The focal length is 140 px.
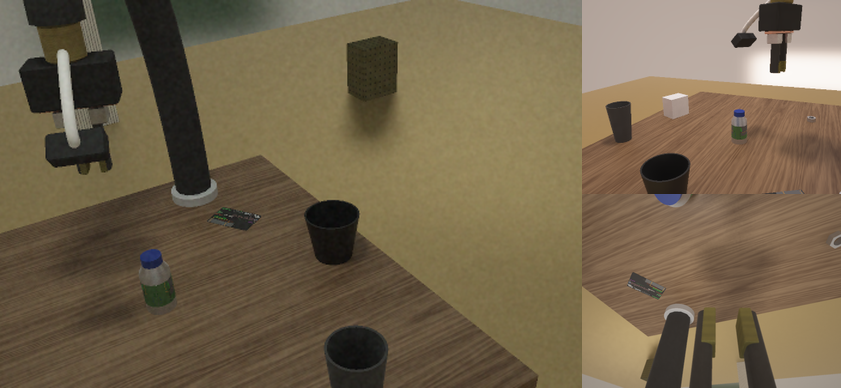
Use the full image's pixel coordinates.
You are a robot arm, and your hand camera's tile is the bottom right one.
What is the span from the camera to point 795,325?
6.467ft

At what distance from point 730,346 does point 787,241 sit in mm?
2410

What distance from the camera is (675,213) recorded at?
0.241 m

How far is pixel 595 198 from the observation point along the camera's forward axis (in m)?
0.228

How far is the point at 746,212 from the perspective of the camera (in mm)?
238

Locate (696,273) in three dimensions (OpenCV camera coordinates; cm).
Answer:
(-3.5, -4.2, 32.6)

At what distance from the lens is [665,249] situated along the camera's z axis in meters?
0.286

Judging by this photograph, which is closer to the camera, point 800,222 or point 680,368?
point 800,222

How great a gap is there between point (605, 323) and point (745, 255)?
2423 millimetres

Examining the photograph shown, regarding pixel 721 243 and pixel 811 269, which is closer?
pixel 721 243

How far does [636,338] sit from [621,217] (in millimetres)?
2478

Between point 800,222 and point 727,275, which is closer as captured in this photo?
point 800,222

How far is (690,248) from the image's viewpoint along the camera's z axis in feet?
0.934

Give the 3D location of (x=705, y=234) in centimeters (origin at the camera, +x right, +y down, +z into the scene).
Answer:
(-1.1, -10.8, 26.5)

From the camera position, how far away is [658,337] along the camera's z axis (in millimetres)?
2249

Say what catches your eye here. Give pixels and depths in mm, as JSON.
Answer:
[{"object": "card", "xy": [645, 286], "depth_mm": 355}, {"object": "nut", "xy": [833, 238], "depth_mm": 253}]

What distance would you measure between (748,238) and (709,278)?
126mm

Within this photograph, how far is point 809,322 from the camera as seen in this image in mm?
1921
